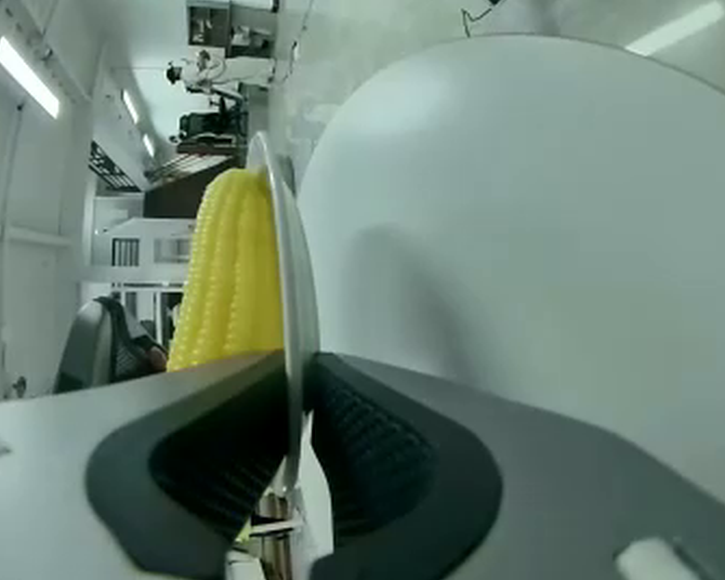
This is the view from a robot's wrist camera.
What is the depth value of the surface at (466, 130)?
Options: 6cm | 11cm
11cm
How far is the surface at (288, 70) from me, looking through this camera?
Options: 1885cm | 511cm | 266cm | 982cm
266cm
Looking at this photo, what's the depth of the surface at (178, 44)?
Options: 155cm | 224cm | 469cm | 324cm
324cm
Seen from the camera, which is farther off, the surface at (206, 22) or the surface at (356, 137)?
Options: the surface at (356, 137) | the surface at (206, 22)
the surface at (206, 22)
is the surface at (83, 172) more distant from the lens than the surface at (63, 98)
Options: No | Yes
Yes
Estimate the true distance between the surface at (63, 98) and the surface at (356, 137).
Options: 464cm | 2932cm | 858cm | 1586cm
464cm
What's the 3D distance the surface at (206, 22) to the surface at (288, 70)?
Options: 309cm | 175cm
175cm
